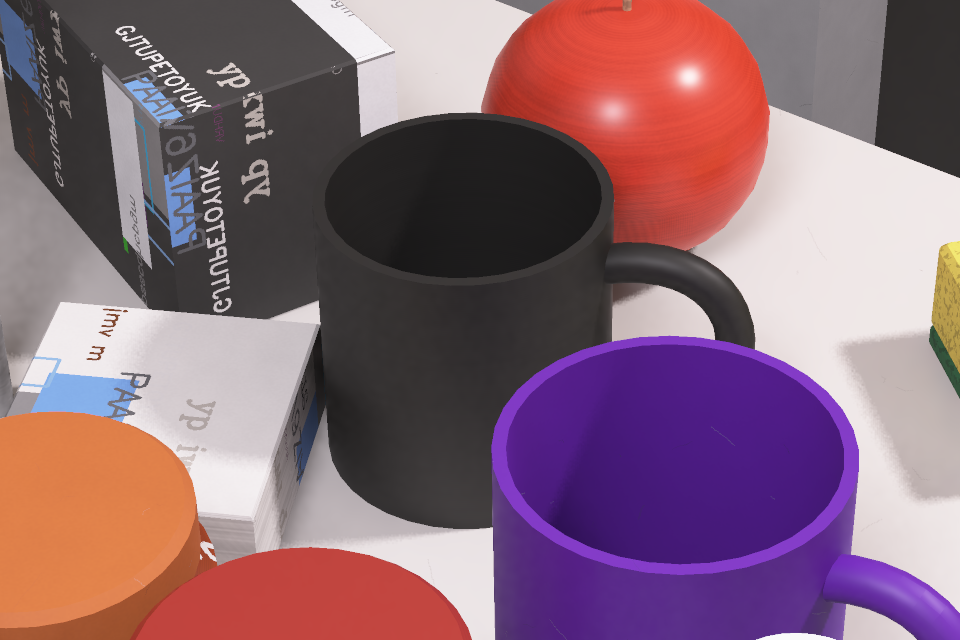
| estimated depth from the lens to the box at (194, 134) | 67 cm |
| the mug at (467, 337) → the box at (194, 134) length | 11 cm |
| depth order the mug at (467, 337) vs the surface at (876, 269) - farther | The surface at (876, 269) |
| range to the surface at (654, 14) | 71 cm |
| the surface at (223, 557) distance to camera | 62 cm |
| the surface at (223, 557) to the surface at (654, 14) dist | 20 cm |
